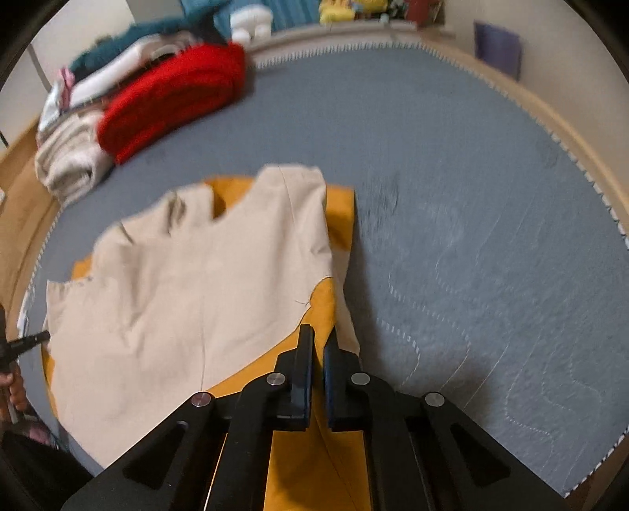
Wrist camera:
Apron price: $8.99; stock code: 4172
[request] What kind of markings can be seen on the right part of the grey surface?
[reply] Faint, pale wavy lines
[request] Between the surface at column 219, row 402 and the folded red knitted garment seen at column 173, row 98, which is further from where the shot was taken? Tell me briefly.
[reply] The folded red knitted garment seen at column 173, row 98 lies farther out.
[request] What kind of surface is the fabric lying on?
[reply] It is lying on a grey, cloth-like surface with a light stitched-looking edge.
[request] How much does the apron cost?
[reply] The apron costs $8.99.
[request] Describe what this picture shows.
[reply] A dark two-jawed gripper holds a cream and mustard-yellow piece of fabric on a grey surface, with a stack of folded textiles behind it.
